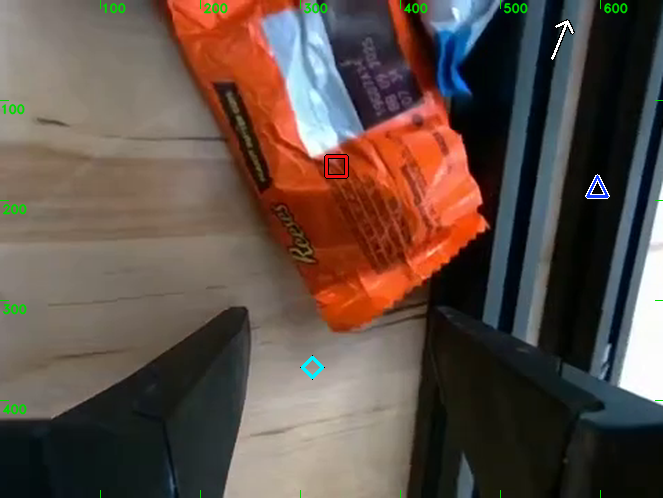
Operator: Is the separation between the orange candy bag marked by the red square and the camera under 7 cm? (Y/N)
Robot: N.
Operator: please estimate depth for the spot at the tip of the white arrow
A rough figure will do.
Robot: 11 cm.
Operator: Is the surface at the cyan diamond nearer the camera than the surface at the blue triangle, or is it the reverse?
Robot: The surface at the cyan diamond.
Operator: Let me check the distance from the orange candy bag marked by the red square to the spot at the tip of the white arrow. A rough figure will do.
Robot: 7 cm.
